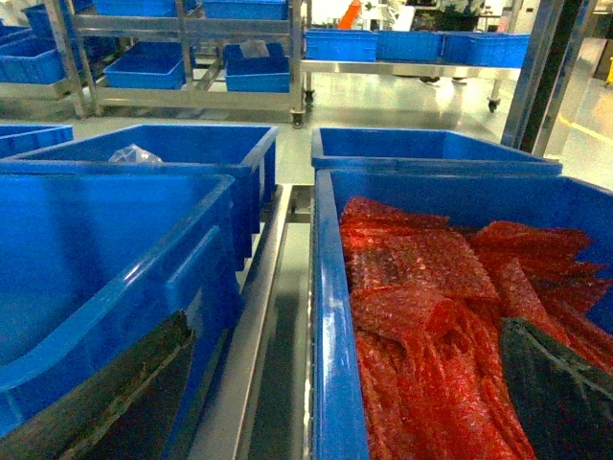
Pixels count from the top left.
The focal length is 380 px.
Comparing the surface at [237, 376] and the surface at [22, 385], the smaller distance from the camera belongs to the surface at [22, 385].
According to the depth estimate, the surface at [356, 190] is 536 millimeters from the camera.
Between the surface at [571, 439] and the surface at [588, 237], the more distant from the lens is the surface at [588, 237].
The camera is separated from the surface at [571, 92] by 793 millimeters.
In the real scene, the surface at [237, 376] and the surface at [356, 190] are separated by 290 millimeters, point to point.
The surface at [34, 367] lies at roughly 154 millimeters from the camera.
